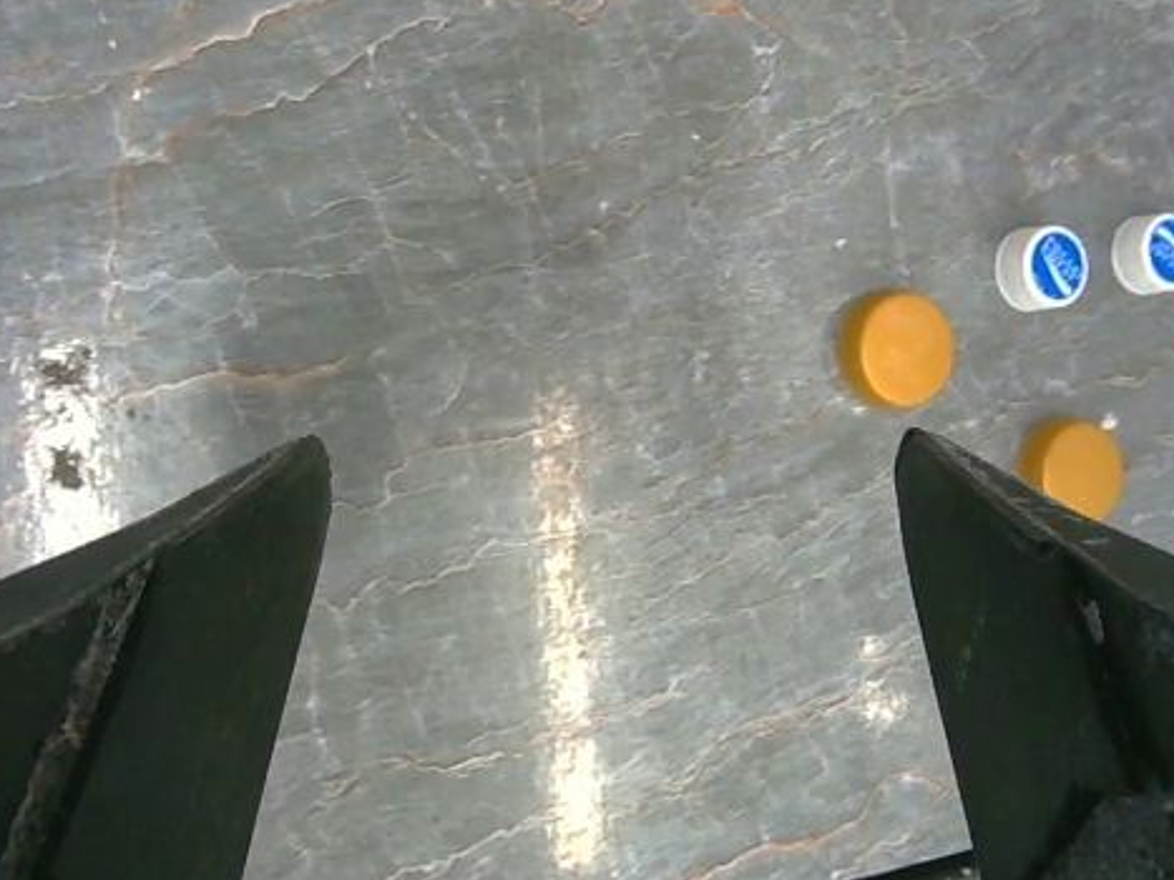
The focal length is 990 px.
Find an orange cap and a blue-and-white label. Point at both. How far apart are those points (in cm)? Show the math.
Orange cap: pixel (1069, 456), depth ≈ 35.5 cm
Blue-and-white label: pixel (1057, 255), depth ≈ 34.9 cm
Offset across the image ≈ 7.3 cm
Depth offset = 35.5 - 34.9 = 0.6 cm
Distance = sqrt(offset across the image^2 + depth offset^2) = sqrt(7.3^2 + 0.6^2) = 7.3 cm
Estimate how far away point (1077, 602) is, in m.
0.09
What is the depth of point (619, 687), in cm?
30.4
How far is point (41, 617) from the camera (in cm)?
8.3
